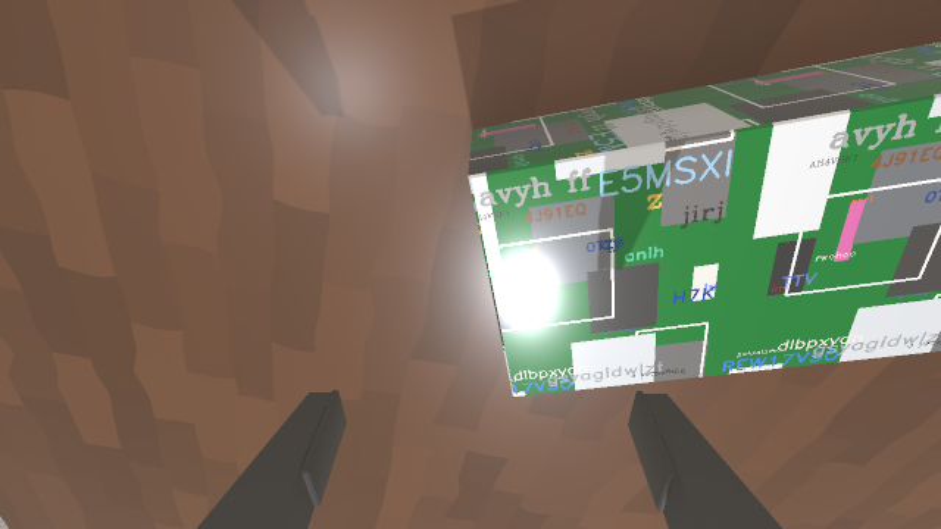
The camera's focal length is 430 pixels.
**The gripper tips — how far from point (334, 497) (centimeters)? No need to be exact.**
29cm.

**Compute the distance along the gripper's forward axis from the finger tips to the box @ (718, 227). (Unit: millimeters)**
42mm.

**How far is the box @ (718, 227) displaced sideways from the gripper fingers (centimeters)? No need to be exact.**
Right 8cm.

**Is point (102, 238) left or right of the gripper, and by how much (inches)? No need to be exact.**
Left 8in.

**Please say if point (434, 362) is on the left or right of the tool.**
Left.

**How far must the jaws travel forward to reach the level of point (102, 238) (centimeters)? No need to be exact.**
10cm.

